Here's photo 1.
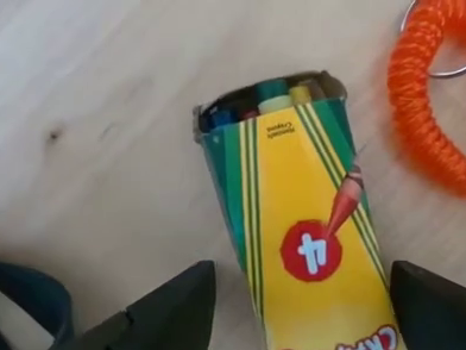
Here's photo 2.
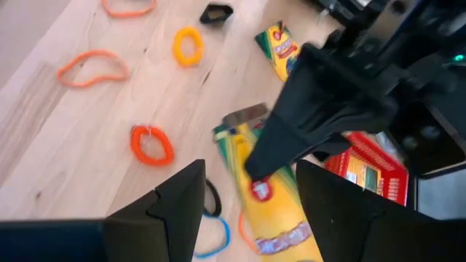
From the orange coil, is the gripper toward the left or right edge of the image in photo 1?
left
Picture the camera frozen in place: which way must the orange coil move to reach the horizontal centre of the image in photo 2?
right
